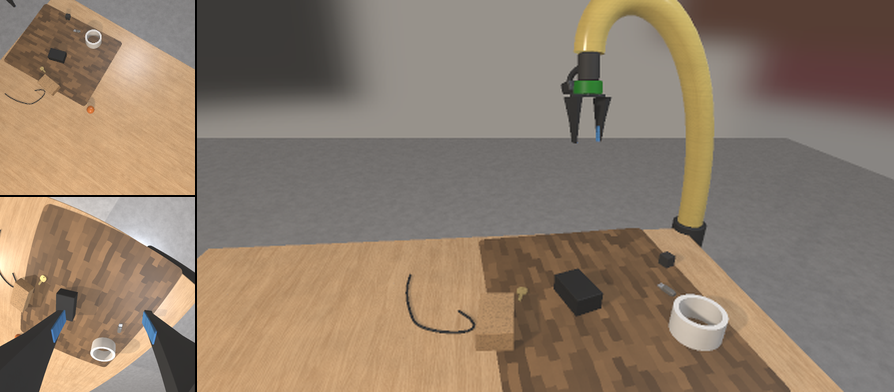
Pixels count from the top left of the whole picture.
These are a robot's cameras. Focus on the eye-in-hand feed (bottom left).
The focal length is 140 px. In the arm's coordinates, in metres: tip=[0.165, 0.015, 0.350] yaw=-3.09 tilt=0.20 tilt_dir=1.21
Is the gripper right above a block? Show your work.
Block: at (67, 302)
Spot straight below the gripper: (113, 255)
Offset right in the image: about -0.130 m
Offset up in the image: about -0.134 m
Image right, in the arm's axes = (cos(yaw), sin(yaw)) = (cos(-3.09), sin(-3.09)) = (-0.999, -0.052)
Image up, in the arm's axes = (-sin(yaw), cos(yaw)) = (0.052, -0.999)
Move = offset right * image right + offset up * image up = -0.130 * (-0.999, -0.052) + (-0.134) * (0.052, -0.999) = (0.123, 0.141) m
Goal = tip + move = (0.165, 0.015) + (0.123, 0.141) = (0.288, 0.156) m
Distance to move = sqrt(0.123^2 + 0.141^2) = 0.187 m
Lined up (within 0.02 m)? 0.187 >= 0.02, so no
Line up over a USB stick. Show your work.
USB stick: at (120, 328)
Spot straight below the gripper: (113, 255)
Offset right in the image: about 0.035 m
Offset up in the image: about -0.241 m
Image right, in the arm's axes = (cos(yaw), sin(yaw)) = (cos(-3.09), sin(-3.09)) = (-0.999, -0.052)
Image up, in the arm's axes = (-sin(yaw), cos(yaw)) = (0.052, -0.999)
Move = offset right * image right + offset up * image up = 0.035 * (-0.999, -0.052) + (-0.241) * (0.052, -0.999) = (-0.047, 0.239) m
Goal = tip + move = (0.165, 0.015) + (-0.047, 0.239) = (0.118, 0.254) m
Distance to move = sqrt((-0.047)^2 + 0.239^2) = 0.244 m
Lined up to begin with (within 0.02 m)? 0.244 >= 0.02, so no
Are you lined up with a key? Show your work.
Key: at (42, 279)
Spot straight below the gripper: (113, 255)
Offset right in the image: about -0.224 m
Offset up in the image: about -0.077 m
Image right, in the arm's axes = (cos(yaw), sin(yaw)) = (cos(-3.09), sin(-3.09)) = (-0.999, -0.052)
Image up, in the arm's axes = (-sin(yaw), cos(yaw)) = (0.052, -0.999)
Move = offset right * image right + offset up * image up = -0.224 * (-0.999, -0.052) + (-0.077) * (0.052, -0.999) = (0.220, 0.089) m
Goal = tip + move = (0.165, 0.015) + (0.220, 0.089) = (0.385, 0.104) m
Distance to move = sqrt(0.220^2 + 0.089^2) = 0.237 m
Lined up (within 0.02 m)? 0.237 >= 0.02, so no
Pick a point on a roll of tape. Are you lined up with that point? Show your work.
Roll of tape: at (104, 345)
Spot straight below the gripper: (113, 255)
Offset right in the image: about -0.015 m
Offset up in the image: about -0.306 m
Image right, in the arm's axes = (cos(yaw), sin(yaw)) = (cos(-3.09), sin(-3.09)) = (-0.999, -0.052)
Image up, in the arm's axes = (-sin(yaw), cos(yaw)) = (0.052, -0.999)
Move = offset right * image right + offset up * image up = -0.015 * (-0.999, -0.052) + (-0.306) * (0.052, -0.999) = (-0.001, 0.306) m
Goal = tip + move = (0.165, 0.015) + (-0.001, 0.306) = (0.164, 0.321) m
Distance to move = sqrt((-0.001)^2 + 0.306^2) = 0.306 m
Lined up (within 0.02 m)? 0.306 >= 0.02, so no
